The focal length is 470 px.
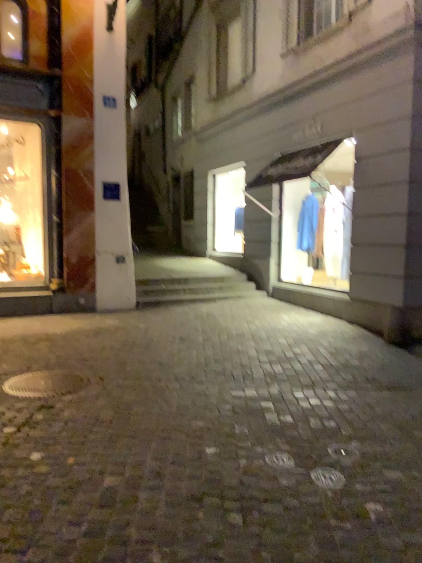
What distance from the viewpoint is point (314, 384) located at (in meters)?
3.95

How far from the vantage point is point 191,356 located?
4750mm

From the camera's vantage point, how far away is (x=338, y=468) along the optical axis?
2.57 metres

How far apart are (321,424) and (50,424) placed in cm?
179

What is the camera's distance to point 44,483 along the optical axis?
2.38m

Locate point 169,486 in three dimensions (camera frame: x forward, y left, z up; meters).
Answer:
(2.38, 0.21, -1.07)

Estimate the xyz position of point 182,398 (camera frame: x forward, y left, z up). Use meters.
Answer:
(3.58, 0.21, -0.94)

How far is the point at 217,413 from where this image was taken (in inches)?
130

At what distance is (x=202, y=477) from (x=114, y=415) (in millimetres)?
986

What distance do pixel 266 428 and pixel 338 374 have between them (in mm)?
1470

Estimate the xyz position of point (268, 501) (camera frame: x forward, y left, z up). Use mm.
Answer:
(2264, -281, -1095)

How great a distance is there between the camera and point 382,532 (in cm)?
205

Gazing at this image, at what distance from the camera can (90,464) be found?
101 inches

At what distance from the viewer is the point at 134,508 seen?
219 centimetres

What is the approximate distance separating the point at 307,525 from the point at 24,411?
213cm

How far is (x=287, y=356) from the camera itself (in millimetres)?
4828
